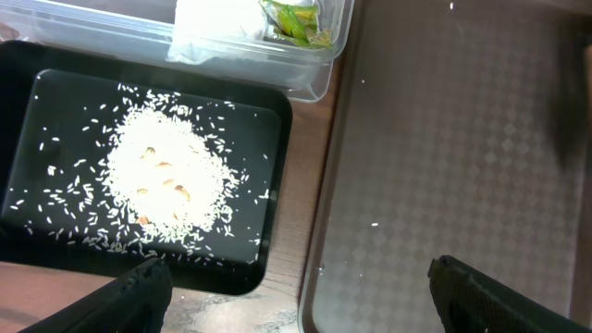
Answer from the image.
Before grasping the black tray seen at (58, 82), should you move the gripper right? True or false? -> false
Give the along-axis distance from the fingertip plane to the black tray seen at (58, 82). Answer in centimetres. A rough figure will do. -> approx. 24 cm
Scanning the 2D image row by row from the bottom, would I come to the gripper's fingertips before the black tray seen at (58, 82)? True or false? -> true
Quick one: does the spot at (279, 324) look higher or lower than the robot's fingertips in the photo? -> lower
